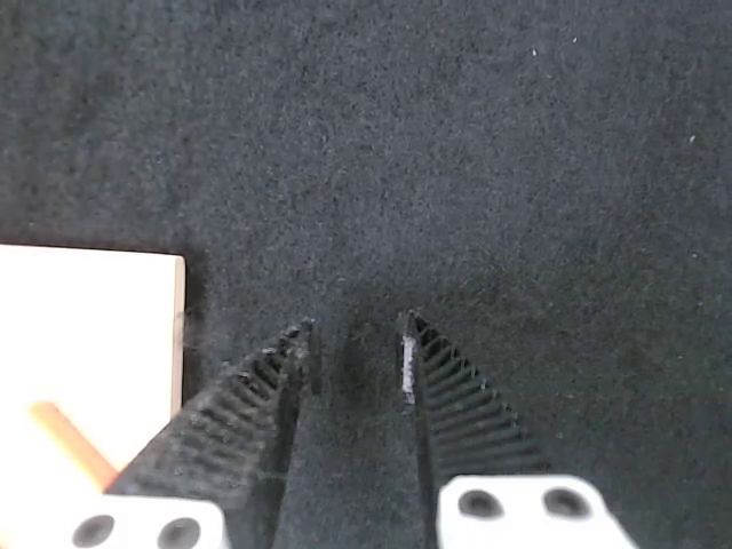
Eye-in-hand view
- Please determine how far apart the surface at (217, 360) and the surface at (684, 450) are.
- The distance is about 13 cm.
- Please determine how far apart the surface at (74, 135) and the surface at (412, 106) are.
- The distance is about 9 cm.
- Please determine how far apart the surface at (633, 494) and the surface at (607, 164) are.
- The distance is about 9 cm.
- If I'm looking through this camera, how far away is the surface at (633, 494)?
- Approximately 14 cm.
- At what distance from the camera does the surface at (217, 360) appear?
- It's 14 cm away.
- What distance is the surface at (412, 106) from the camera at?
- The depth is 14 cm.
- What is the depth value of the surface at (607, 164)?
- 14 cm.
